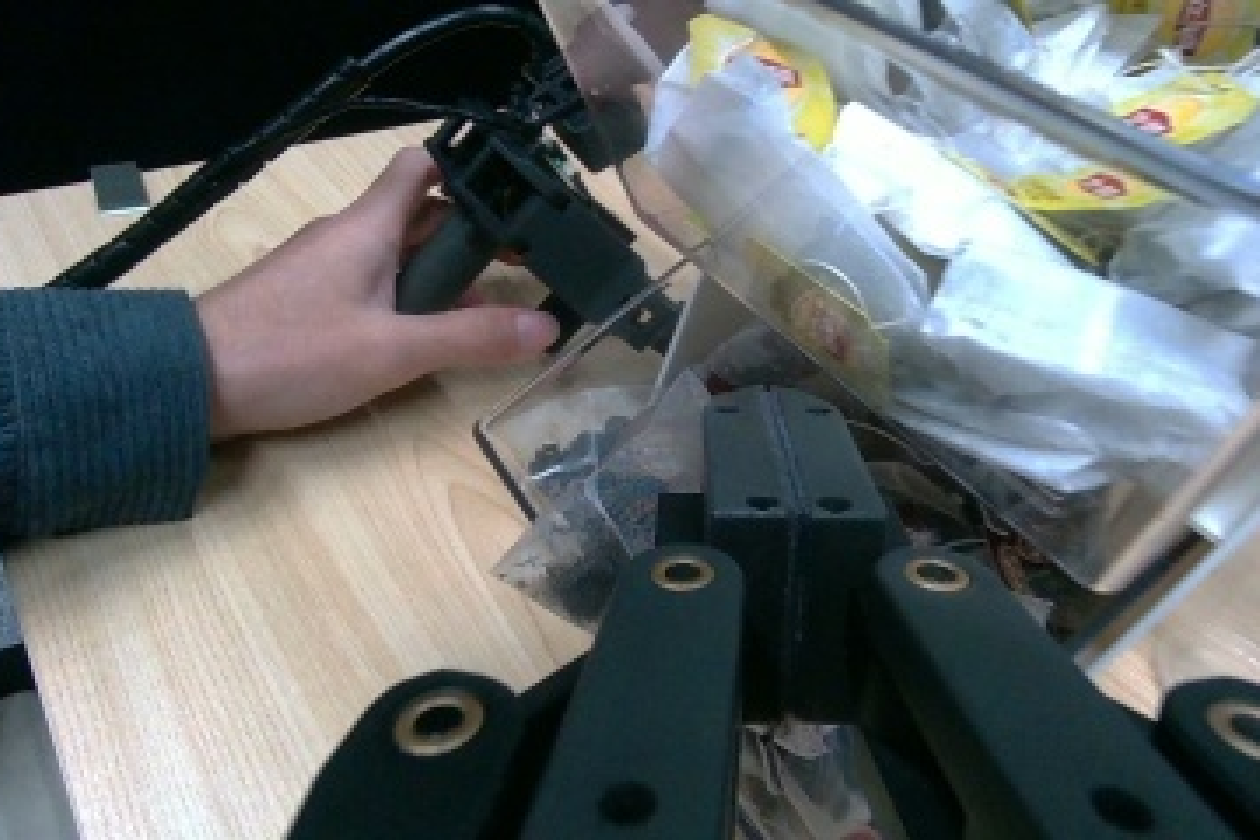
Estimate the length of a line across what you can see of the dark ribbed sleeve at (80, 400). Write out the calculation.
Physical span ≈ 7.1 cm
Edge pixels: (80, 292), (80, 526)
Span in pixels = 526 − 292 = 234 px
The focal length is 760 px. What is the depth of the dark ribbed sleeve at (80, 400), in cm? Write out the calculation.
Distance from the camera = focal length × physical span / span in pixels = 760 × 7.1 / 234 = 23.1 cm
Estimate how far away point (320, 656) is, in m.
0.225
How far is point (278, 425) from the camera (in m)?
0.264
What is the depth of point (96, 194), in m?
0.382
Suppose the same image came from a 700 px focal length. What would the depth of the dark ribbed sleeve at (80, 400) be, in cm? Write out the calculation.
Distance from the camera = focal length × physical span / span in pixels = 700 × 7.1 / 234 = 21.2 cm
